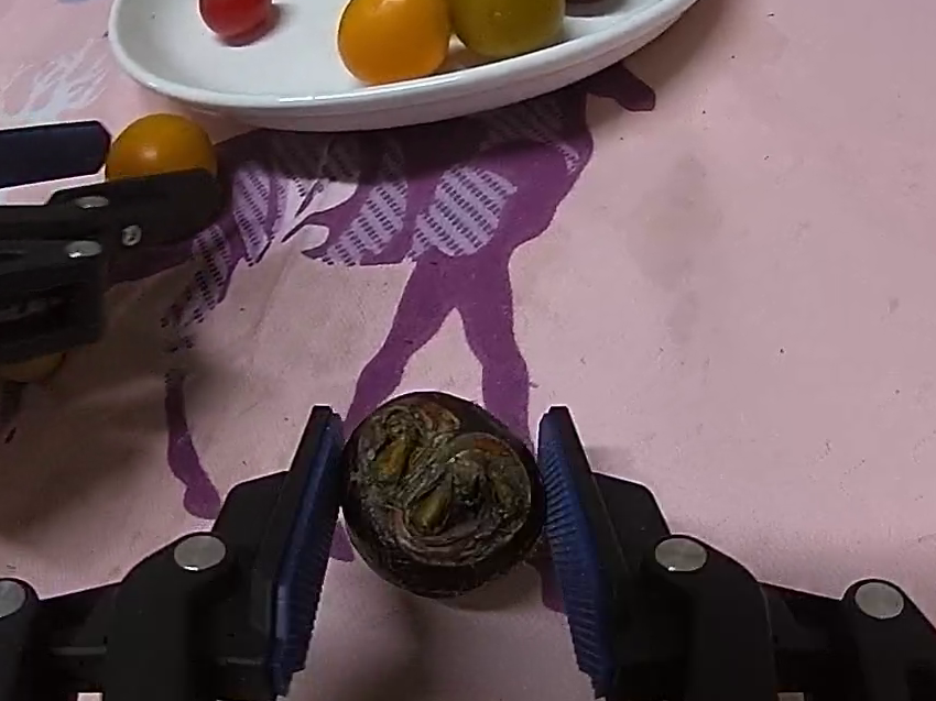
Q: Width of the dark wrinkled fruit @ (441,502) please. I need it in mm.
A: 34 millimeters
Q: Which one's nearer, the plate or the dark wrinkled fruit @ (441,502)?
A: The dark wrinkled fruit
